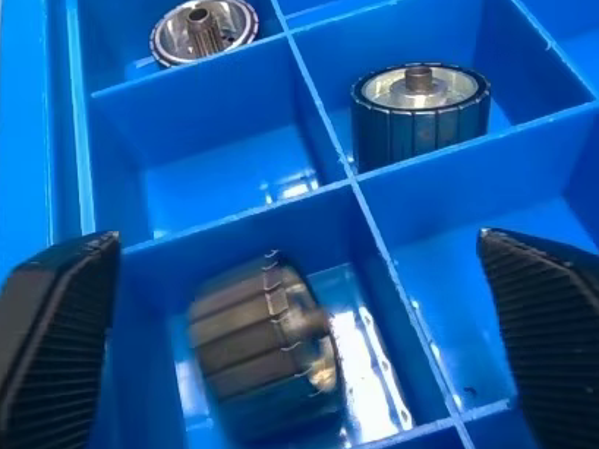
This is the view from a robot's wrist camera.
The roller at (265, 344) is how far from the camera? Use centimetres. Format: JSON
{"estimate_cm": 11.6}

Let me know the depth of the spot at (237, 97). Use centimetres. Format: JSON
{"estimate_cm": 16.0}

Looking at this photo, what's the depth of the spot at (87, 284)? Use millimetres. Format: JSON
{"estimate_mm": 80}

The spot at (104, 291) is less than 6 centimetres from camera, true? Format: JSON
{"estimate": false}

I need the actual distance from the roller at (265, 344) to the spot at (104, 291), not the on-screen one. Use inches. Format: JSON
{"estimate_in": 1.5}

